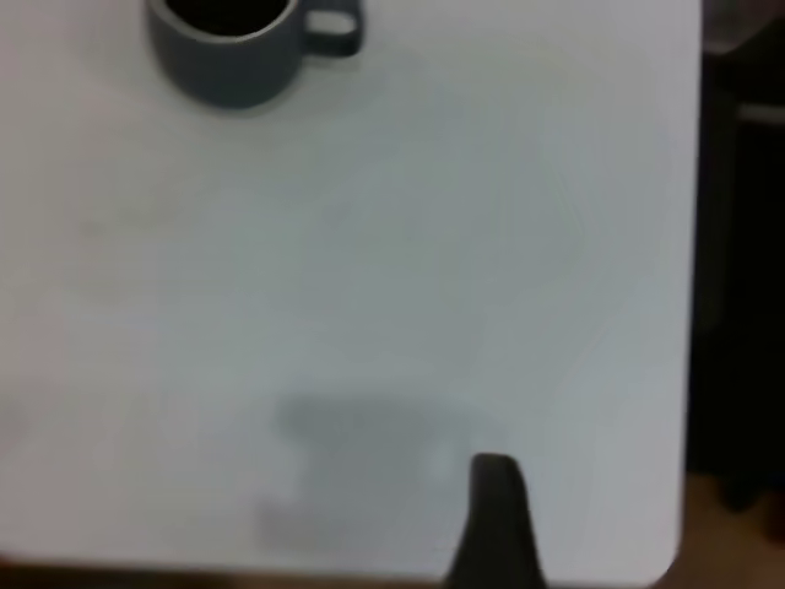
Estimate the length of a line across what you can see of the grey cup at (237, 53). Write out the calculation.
Real size ≈ 12.8 cm
Edge pixels: (157, 53), (353, 53)
Apparent size = 353 - 157 = 196 px
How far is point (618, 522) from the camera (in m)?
0.508
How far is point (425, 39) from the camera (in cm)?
52.2
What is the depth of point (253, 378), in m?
0.470
